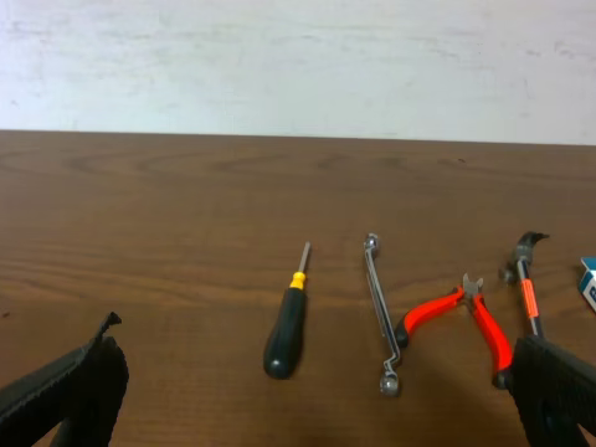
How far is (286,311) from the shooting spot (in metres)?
0.304

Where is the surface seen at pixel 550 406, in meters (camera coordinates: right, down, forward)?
(0.051, 0.037, 0.079)

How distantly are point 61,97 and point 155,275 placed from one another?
1.316 ft

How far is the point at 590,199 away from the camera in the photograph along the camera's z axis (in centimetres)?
45.7

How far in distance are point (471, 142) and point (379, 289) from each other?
0.368 metres

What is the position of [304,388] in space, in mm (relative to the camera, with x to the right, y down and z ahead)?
(5, 110, 269)

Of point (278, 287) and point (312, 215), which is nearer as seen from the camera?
point (278, 287)

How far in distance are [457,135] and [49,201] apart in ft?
1.777

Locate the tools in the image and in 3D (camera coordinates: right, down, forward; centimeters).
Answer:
[283, 347], at (-0.9, 8.5, 27.7)

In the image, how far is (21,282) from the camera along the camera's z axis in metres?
0.356

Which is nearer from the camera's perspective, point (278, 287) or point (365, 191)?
point (278, 287)

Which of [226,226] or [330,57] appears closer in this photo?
[226,226]

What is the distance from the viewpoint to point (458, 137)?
587 millimetres

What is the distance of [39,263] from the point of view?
375mm

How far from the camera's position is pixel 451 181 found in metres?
0.493

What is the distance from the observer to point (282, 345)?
278mm

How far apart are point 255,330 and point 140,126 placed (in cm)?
43.6

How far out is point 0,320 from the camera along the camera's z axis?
1.051 feet
